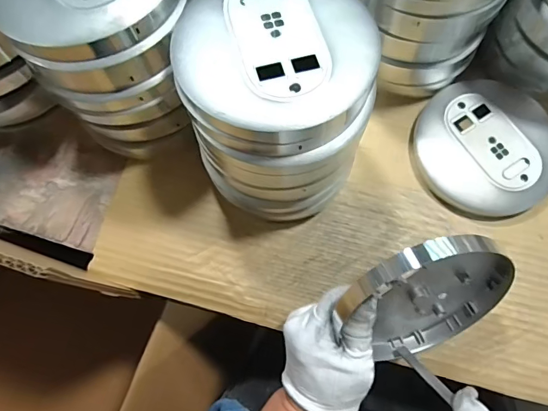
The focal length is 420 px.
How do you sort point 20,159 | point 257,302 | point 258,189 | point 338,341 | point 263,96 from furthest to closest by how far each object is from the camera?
point 20,159 → point 257,302 → point 258,189 → point 338,341 → point 263,96

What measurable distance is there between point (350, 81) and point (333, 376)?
20.4cm

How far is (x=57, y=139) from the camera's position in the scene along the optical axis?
0.426m

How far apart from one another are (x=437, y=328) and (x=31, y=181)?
404 millimetres

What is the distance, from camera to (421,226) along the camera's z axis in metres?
0.384

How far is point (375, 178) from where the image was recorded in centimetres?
39.3

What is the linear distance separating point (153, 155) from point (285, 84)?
20.1 centimetres

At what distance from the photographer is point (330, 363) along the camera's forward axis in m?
0.298

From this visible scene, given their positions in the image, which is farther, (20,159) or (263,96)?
(20,159)

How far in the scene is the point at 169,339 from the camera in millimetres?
461

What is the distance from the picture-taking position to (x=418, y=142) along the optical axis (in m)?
0.388

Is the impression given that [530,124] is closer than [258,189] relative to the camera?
No

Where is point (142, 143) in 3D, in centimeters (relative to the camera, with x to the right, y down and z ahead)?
(-12.6, -5.9, 40.6)

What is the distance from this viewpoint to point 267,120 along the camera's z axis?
0.249m

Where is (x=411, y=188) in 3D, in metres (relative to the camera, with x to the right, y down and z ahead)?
(0.132, -0.017, 0.391)

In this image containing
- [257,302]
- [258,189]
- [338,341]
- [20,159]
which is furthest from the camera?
[20,159]

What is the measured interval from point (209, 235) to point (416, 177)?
204 millimetres

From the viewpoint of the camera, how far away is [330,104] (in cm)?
25.2

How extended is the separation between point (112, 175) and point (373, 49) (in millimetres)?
276

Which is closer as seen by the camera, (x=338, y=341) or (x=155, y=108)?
(x=338, y=341)

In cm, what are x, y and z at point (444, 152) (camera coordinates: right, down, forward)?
(15.9, -4.9, 38.0)

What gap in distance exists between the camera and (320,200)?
36.6 centimetres

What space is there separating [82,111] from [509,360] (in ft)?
1.389
